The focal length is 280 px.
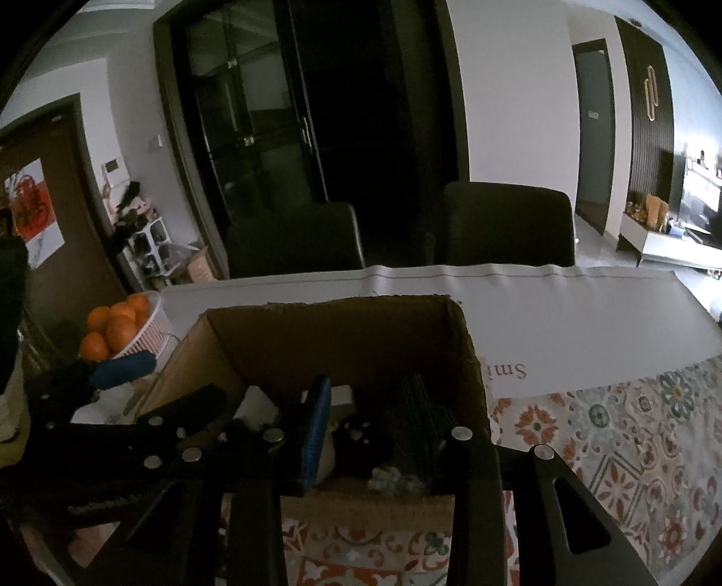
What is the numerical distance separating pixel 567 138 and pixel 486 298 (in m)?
1.175

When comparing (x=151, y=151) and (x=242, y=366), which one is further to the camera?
(x=151, y=151)

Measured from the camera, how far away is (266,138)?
1.191 m

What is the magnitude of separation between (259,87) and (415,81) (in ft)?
2.587

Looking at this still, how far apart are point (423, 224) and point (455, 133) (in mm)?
578

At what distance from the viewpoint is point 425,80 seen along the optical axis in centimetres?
99.0

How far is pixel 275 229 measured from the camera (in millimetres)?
613

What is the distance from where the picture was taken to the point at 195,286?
631 mm

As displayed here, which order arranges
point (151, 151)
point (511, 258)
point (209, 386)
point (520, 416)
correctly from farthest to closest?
1. point (151, 151)
2. point (511, 258)
3. point (520, 416)
4. point (209, 386)

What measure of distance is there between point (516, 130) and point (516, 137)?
35 millimetres

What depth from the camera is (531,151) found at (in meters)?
0.949

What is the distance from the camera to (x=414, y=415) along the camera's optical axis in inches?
3.56

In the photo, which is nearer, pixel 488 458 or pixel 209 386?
pixel 488 458

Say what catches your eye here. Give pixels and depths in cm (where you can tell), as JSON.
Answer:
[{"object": "patterned cloth", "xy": [632, 450]}, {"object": "box", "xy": [342, 342], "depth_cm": 23.9}, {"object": "white cloth", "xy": [541, 315], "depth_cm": 36.6}]

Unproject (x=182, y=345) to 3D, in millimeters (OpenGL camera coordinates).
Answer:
(-160, -30, -205)

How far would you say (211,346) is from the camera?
0.804 feet

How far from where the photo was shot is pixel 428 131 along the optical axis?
1155 millimetres

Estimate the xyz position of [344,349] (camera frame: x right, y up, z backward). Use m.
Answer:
(-0.018, -0.034, -0.244)
